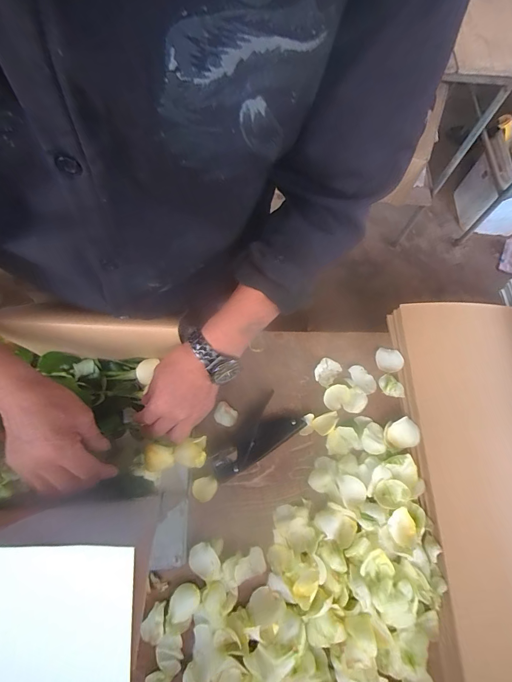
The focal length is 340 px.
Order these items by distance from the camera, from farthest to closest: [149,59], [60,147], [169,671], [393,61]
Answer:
[169,671]
[393,61]
[60,147]
[149,59]

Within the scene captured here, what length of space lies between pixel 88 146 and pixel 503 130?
167.8cm

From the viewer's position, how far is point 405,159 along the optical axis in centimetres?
30.4

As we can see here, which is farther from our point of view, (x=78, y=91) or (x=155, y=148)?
(x=155, y=148)

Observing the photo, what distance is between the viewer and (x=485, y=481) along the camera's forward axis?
18.95 inches

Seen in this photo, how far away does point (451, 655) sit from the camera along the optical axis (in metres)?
0.428

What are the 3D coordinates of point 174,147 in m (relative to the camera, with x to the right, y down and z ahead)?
(-0.044, -0.105, 0.182)

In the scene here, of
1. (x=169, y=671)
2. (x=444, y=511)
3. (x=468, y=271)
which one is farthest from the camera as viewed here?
(x=468, y=271)

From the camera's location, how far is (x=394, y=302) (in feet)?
4.598

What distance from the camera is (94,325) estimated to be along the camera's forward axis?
37.7cm

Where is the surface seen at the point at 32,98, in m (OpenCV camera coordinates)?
(-0.103, -0.113, 0.156)

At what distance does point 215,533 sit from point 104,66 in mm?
506

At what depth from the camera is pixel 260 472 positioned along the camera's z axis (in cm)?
50.5

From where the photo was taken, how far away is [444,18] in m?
0.200

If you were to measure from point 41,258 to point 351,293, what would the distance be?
131.6 cm

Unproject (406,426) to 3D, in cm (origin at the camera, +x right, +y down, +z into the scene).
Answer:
(23.4, 13.3, 52.0)

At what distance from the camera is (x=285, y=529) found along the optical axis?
0.469 meters

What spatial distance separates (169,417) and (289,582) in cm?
27.3

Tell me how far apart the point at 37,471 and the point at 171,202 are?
0.992ft

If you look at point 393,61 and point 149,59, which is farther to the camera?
point 393,61

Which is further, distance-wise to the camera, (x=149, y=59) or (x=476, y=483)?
(x=476, y=483)

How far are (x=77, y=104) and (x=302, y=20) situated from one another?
11.0cm

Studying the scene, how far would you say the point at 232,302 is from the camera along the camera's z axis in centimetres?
38.7
